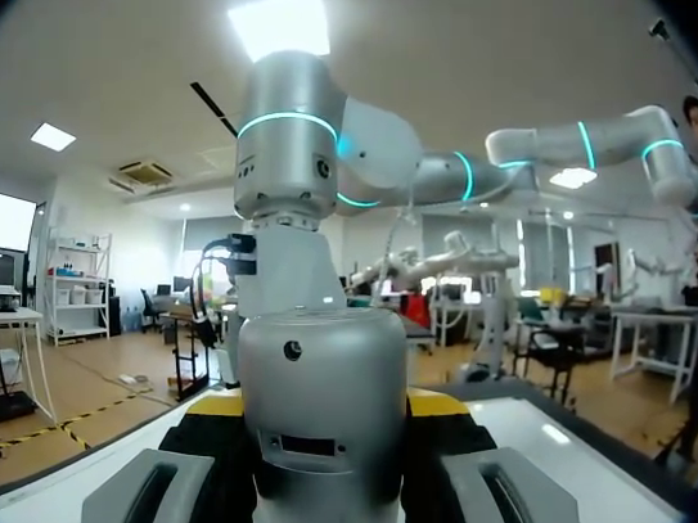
So how far away from us is the point at (336, 350) in this picture? Use a full sentence.
The distance between the lens and the point at (336, 350) is 0.06 metres.
Checking: how far is the probe at pixel (323, 432) from my camera right now? Use a full sentence.
The depth of the probe at pixel (323, 432) is 0.06 metres.
What distance separates the point at (519, 292) from the camera? Use a full sentence.
The estimated depth of the point at (519, 292) from the camera is 4.27 metres.
dist the point at (197, 195) to the probe at pixel (323, 432)? Use a full sentence.
The straight-line distance between the point at (197, 195) and the probe at pixel (323, 432) is 4.72 metres.
Please determine how far apart the point at (463, 361) and the point at (408, 279) are. Use a full sentence.
The vector from the point at (463, 361) to the point at (408, 279) has a length of 2.39 metres.
Find the distance between the point at (509, 113) and the camera. Use a full sentence.
The z-distance from the camera to the point at (509, 113) is 2.06 metres.
